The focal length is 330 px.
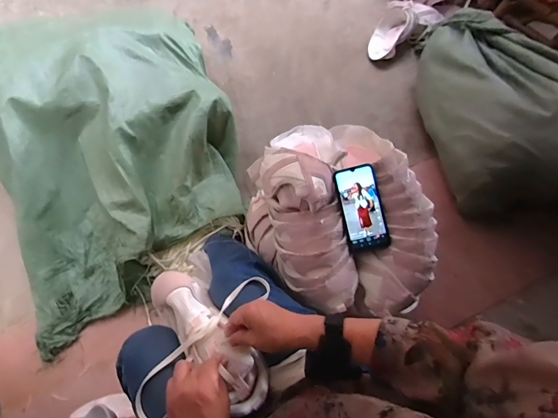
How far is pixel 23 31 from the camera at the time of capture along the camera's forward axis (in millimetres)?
942

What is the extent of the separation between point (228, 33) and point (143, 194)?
3.168 feet

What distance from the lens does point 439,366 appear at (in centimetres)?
35.4

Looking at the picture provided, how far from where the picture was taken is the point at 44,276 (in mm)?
837

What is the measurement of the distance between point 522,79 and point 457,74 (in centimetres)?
18.0

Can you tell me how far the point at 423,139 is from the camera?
1315 millimetres

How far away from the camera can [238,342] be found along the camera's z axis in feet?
1.52

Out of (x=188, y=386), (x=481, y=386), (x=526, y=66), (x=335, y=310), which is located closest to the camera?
(x=481, y=386)

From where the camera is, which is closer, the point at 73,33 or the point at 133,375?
the point at 133,375

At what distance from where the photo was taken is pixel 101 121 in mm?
861

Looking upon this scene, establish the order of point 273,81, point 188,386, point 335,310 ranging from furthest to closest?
point 273,81 → point 335,310 → point 188,386

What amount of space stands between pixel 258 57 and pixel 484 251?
1.15 metres

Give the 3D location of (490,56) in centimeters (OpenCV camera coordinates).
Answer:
(70.7, -51.4, 116.6)

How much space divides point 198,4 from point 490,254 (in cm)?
158.7

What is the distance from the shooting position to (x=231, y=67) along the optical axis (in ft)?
4.59

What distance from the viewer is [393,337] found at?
15.03 inches

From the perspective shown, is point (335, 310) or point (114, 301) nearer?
point (335, 310)

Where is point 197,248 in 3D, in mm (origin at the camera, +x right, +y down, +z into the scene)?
(-228, 110, 909)

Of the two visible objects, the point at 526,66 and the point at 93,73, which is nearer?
the point at 93,73

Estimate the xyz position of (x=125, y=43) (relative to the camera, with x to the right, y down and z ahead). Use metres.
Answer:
(-0.442, -0.475, 0.929)

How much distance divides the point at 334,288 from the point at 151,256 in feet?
1.77

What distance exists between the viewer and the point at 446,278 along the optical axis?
1073 millimetres

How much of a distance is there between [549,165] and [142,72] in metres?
1.21
